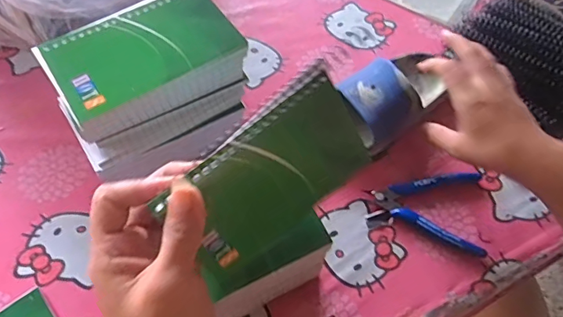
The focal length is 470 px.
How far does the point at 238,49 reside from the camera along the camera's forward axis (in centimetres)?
35.2

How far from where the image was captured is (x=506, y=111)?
0.393 meters

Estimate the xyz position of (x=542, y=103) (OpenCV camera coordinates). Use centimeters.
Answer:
(29.3, -6.2, 50.7)

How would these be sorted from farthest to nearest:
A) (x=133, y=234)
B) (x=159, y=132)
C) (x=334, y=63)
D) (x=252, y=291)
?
(x=334, y=63) > (x=252, y=291) > (x=159, y=132) > (x=133, y=234)

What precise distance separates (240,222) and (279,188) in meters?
0.037

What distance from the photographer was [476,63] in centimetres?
42.6

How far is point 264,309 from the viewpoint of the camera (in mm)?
415

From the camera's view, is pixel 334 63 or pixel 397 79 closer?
pixel 397 79

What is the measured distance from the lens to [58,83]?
1.076ft

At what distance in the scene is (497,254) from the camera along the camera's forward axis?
0.437 metres

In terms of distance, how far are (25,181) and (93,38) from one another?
0.689ft

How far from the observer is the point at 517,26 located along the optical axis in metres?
0.524

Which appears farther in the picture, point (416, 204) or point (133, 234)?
point (416, 204)

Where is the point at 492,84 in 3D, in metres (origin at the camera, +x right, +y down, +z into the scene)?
(0.191, -0.067, 0.411)

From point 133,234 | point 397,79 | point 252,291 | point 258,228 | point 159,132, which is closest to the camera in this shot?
point 133,234

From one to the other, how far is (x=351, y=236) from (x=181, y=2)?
260 millimetres

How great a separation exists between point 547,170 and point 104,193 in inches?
13.59

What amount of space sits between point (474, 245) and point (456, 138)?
10.3 centimetres

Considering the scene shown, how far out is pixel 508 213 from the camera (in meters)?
0.458

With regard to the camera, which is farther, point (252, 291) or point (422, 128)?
point (422, 128)

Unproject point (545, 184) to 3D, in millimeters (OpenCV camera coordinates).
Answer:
(226, 22, 391)

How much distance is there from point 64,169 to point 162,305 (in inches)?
11.71

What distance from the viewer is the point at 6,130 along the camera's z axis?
0.511 meters
